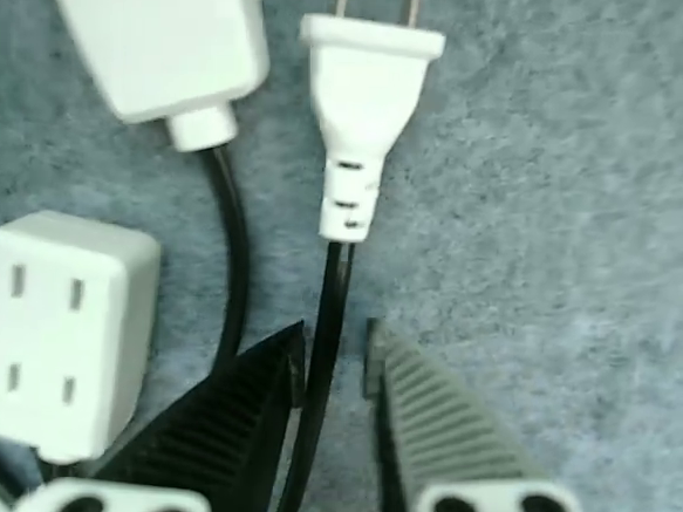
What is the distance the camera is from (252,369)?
0.108 meters

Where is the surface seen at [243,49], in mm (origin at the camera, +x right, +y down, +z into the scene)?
(-16, -34, 87)

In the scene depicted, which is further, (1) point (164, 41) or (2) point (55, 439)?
(2) point (55, 439)

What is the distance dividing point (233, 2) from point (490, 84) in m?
0.047

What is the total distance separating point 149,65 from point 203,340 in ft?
0.200

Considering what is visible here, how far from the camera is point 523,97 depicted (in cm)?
9.8

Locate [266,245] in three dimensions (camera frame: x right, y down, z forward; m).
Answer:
(-0.016, -0.002, 0.111)

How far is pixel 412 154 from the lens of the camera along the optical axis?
10.3cm

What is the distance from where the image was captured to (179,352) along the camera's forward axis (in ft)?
0.403

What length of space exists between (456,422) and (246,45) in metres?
0.074

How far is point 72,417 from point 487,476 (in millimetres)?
82

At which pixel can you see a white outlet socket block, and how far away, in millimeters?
(61, 326), 102 millimeters

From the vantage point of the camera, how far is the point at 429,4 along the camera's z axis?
9.4cm

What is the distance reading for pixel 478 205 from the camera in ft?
0.344

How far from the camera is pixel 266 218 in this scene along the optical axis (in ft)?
0.357

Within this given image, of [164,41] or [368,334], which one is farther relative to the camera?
[368,334]

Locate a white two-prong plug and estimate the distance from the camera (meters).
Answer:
(367,91), 0.091 meters

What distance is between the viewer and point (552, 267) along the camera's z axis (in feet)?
0.355
